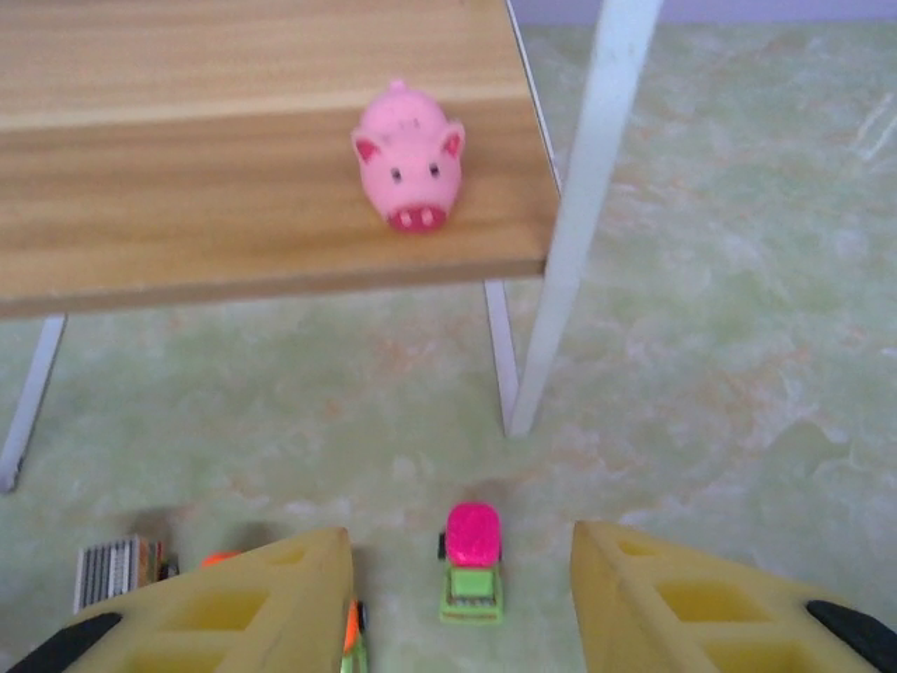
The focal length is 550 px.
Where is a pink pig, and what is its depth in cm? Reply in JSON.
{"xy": [409, 147], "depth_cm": 16.1}
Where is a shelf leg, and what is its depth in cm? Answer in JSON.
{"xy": [10, 476], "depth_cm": 29.6}
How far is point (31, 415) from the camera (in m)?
0.31
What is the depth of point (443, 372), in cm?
33.1
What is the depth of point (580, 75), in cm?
47.8
